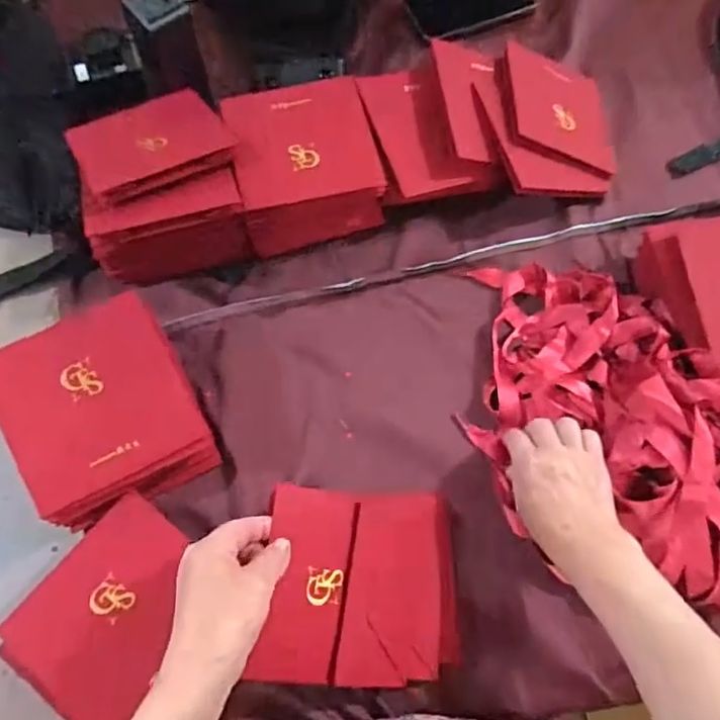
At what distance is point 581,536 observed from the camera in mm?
451

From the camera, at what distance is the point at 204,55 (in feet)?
2.290

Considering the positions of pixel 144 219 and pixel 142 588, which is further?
pixel 144 219

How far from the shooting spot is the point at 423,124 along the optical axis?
2.015ft

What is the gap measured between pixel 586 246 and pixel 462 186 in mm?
155

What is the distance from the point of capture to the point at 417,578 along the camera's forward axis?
0.500 m

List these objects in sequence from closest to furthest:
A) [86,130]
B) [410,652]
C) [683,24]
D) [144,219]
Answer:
1. [410,652]
2. [144,219]
3. [86,130]
4. [683,24]

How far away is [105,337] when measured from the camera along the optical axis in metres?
0.501

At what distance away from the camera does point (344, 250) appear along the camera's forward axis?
62.4 cm

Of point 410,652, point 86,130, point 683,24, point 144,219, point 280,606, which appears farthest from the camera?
point 683,24

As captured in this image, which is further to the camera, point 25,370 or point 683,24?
point 683,24

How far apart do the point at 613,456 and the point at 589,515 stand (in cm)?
7.5

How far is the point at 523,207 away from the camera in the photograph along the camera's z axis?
0.642 meters

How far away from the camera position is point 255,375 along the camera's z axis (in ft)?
1.832

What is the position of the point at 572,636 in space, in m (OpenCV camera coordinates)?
(0.184, 0.239, 0.506)

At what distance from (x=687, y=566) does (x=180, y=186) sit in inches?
21.77

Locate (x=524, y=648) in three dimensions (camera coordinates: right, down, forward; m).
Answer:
(0.140, 0.246, 0.500)

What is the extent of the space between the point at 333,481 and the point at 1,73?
0.657 meters

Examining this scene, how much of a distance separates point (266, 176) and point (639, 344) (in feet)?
1.313

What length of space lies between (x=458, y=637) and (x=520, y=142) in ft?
1.596

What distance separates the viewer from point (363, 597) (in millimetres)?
468

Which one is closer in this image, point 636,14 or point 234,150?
point 234,150

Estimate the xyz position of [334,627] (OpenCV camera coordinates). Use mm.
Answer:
(-20, 206, 451)
